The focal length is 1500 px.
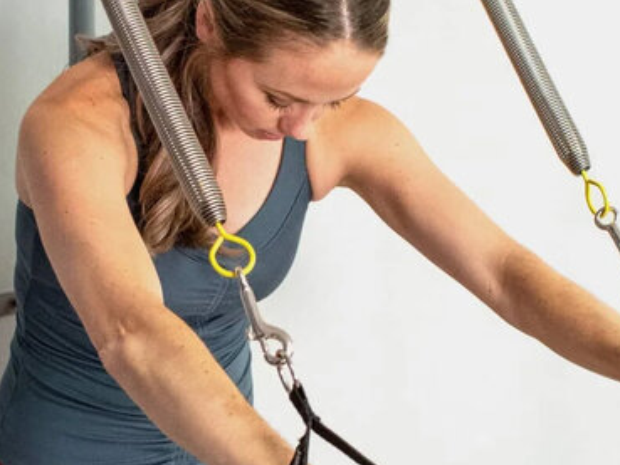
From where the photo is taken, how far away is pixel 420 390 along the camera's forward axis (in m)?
2.35

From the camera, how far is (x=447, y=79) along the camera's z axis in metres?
2.23

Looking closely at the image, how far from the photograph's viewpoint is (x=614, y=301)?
8.20 feet

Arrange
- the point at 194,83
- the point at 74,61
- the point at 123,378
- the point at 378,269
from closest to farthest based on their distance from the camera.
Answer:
the point at 123,378 < the point at 194,83 < the point at 74,61 < the point at 378,269

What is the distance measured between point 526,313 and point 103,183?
0.50m

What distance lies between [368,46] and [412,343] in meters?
0.97

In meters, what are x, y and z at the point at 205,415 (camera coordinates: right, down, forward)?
(-0.08, 0.14, 1.16)

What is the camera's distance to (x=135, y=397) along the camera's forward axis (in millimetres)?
1235

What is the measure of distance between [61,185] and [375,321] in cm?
97

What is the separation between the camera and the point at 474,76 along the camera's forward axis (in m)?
2.25

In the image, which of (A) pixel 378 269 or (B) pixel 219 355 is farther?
(A) pixel 378 269

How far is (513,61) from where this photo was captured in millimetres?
1439

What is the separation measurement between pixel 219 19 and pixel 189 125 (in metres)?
0.25

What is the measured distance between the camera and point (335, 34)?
1.38 meters

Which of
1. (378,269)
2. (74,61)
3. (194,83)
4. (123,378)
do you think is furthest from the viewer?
(378,269)

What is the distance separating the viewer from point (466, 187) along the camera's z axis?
91.0 inches

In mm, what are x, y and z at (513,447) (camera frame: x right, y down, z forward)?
(337, 356, 2479)

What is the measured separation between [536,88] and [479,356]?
103 cm

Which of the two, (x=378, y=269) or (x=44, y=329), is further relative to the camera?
(x=378, y=269)

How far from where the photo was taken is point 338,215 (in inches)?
86.0

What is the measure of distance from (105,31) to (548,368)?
3.21 feet

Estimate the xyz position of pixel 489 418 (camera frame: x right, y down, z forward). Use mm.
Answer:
(292, 303, 2433)

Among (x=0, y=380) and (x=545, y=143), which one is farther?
(x=545, y=143)
